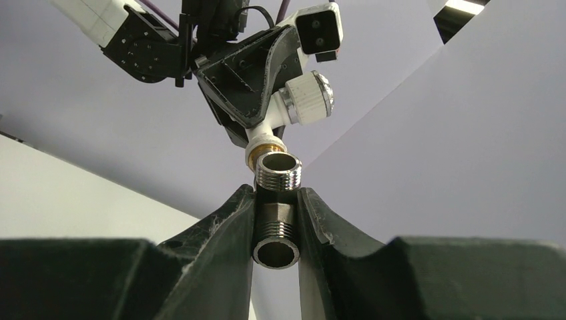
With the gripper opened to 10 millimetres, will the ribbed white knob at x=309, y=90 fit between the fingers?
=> No
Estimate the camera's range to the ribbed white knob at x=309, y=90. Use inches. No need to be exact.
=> It's about 8 inches away.
